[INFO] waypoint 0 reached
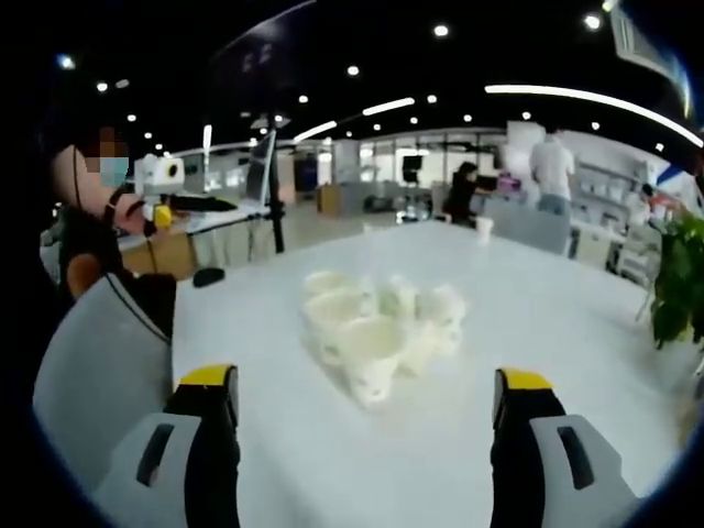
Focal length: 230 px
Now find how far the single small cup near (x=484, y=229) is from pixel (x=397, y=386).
approx. 806 mm
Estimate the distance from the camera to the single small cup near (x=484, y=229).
approx. 854 mm
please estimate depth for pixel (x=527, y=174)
approx. 2720 mm
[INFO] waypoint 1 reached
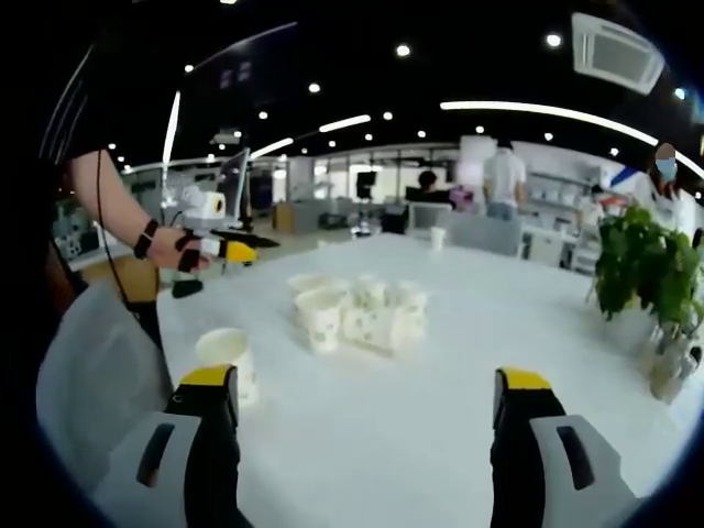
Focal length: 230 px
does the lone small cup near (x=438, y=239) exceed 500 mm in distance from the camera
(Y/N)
Y
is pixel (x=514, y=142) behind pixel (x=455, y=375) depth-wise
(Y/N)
Y
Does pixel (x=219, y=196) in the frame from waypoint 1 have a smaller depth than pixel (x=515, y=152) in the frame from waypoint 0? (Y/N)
Y
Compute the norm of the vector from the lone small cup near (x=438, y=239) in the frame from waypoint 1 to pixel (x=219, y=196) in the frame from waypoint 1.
approx. 902 mm
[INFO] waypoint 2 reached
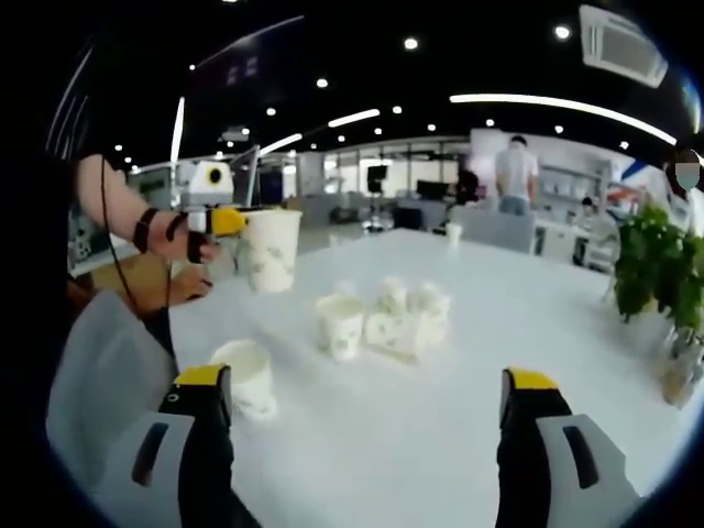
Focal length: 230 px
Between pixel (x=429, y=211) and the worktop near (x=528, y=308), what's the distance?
approx. 4111 mm
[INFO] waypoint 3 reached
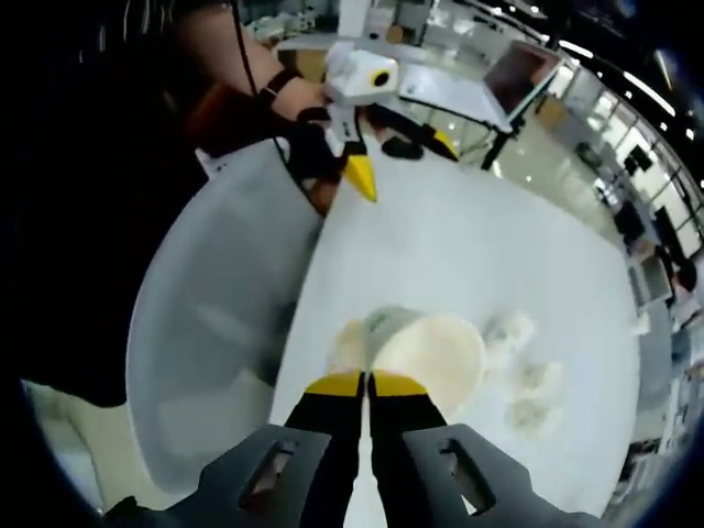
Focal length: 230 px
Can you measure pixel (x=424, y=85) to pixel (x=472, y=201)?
approx. 313 mm
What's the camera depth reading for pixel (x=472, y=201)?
approx. 454 mm
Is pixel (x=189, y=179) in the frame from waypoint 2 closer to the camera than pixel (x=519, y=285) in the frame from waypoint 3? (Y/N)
Y
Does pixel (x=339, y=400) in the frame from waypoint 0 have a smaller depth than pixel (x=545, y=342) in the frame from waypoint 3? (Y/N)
Y
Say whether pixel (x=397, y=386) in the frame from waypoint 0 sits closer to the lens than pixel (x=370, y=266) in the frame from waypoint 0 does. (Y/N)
Y
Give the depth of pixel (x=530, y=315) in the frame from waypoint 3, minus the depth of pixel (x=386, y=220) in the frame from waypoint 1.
-4312 mm
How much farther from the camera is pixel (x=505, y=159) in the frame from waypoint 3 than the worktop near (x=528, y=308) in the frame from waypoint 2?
1714 mm
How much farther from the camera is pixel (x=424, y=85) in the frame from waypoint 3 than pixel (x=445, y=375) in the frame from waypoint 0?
153 mm
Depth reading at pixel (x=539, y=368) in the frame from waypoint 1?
approx. 273 mm
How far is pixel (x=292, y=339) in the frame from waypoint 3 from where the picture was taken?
approx. 293 mm
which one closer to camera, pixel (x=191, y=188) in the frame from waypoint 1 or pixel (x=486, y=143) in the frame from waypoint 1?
pixel (x=191, y=188) in the frame from waypoint 1
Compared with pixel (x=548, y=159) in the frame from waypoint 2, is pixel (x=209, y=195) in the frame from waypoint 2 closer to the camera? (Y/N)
Y
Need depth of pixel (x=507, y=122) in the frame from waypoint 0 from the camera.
approx. 3524 mm
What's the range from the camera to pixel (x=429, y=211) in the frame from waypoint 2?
approx. 4281 mm
